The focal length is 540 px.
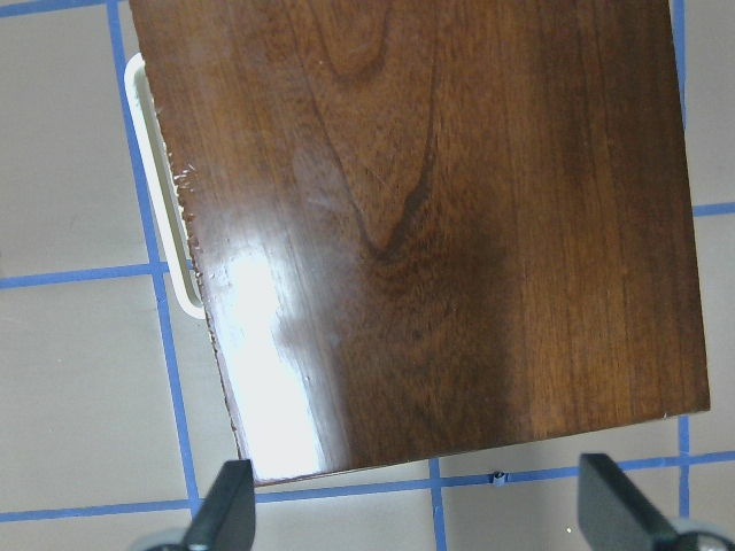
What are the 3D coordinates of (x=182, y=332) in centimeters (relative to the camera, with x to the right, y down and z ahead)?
(-19.1, 5.5, 52.4)

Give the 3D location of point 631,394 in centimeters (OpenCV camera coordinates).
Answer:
(13.6, 6.3, 28.8)

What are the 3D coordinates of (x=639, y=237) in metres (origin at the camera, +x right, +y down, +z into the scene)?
(0.133, -0.020, 0.272)

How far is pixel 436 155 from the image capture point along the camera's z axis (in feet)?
0.868

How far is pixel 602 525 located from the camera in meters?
0.128

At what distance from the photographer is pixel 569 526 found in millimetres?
564

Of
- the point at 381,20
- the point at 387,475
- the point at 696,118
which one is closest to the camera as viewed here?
the point at 381,20

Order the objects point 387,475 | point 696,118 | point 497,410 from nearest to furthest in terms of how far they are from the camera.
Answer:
1. point 497,410
2. point 696,118
3. point 387,475

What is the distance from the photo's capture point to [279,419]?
29.2 cm

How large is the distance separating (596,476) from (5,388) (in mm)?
598

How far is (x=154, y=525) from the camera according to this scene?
0.575 meters

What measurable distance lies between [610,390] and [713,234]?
0.306m

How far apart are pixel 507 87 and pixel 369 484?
0.434 m

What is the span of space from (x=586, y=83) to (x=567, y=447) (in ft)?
1.315

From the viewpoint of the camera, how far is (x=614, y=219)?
27.0 cm

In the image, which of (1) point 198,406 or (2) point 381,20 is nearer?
(2) point 381,20

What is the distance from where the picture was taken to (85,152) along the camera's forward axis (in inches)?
19.26

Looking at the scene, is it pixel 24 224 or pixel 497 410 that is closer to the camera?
pixel 497 410

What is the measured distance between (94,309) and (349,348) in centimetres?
35.1

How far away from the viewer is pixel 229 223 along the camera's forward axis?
0.891 feet

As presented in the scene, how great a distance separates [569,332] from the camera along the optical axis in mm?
281

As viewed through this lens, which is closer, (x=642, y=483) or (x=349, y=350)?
(x=349, y=350)

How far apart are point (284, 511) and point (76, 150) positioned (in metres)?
0.412
